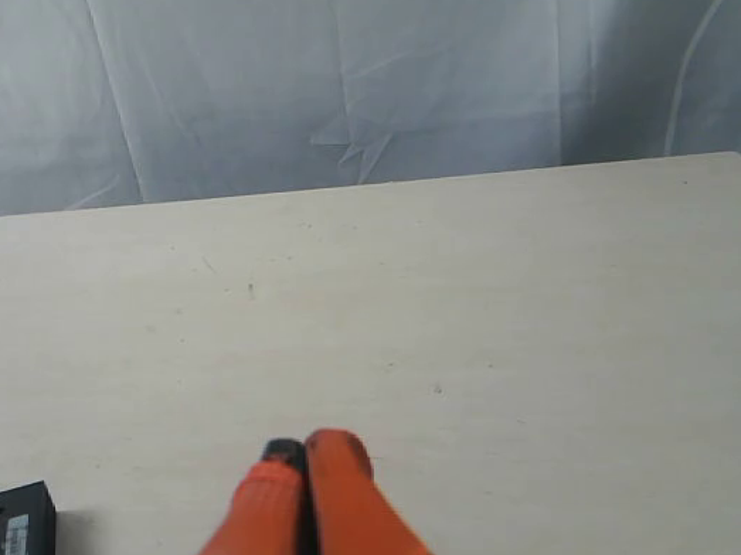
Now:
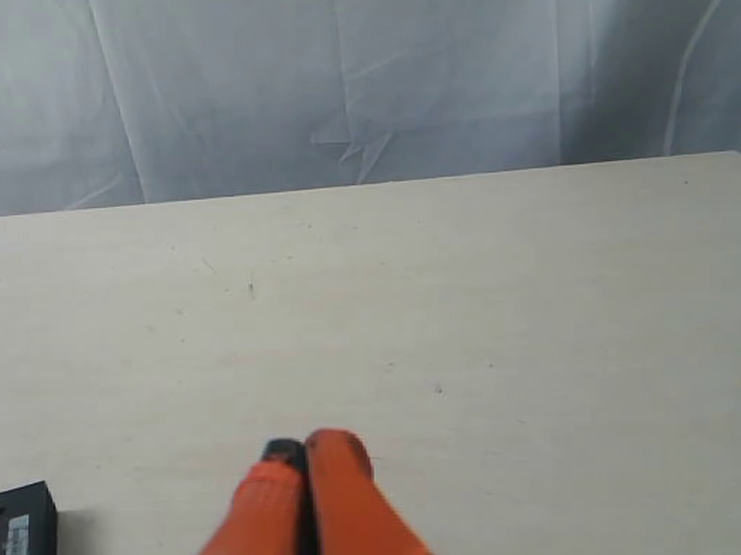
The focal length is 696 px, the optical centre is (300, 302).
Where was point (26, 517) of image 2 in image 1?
[25, 517]
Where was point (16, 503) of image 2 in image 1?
[15, 503]
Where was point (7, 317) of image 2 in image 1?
[6, 318]
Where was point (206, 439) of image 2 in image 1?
[206, 439]
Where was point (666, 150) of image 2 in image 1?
[667, 151]
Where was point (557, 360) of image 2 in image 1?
[559, 359]
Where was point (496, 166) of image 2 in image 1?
[496, 167]
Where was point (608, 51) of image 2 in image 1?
[608, 52]
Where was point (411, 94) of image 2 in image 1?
[411, 95]
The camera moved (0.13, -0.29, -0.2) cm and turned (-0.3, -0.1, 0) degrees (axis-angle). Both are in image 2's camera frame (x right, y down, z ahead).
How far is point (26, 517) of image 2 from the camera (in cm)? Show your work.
Match in image 1: (25, 517)
Lens distortion: small
With the camera's turn undone = (25, 517) rotated by (0.3, 0.1, 0) degrees = (27, 513)
Parallax in y = 513 - 517 = -4 px, too small to triangulate
Depth ≈ 33.1 cm
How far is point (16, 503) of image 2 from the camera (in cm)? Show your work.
Match in image 1: (15, 503)
Lens distortion: small
With the camera's turn undone = (15, 503) rotated by (0.3, 0.1, 0) degrees = (17, 499)
Parallax in y = 499 - 503 = -4 px, too small to triangulate
Depth ≈ 33.9 cm
